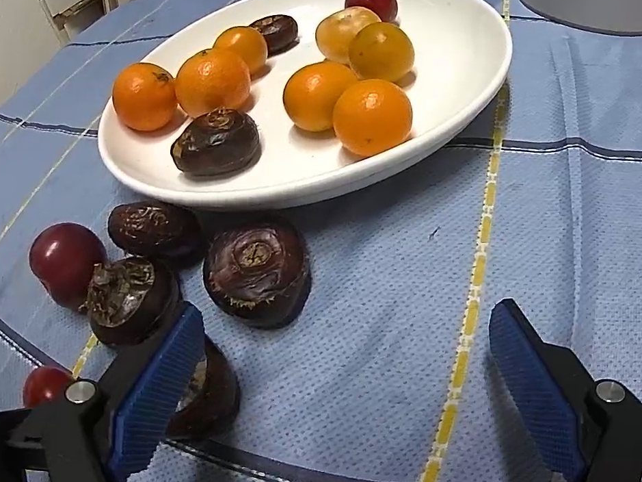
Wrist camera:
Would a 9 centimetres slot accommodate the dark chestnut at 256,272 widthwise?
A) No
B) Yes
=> B
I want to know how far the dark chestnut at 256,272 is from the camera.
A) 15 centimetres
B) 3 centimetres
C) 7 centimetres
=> A
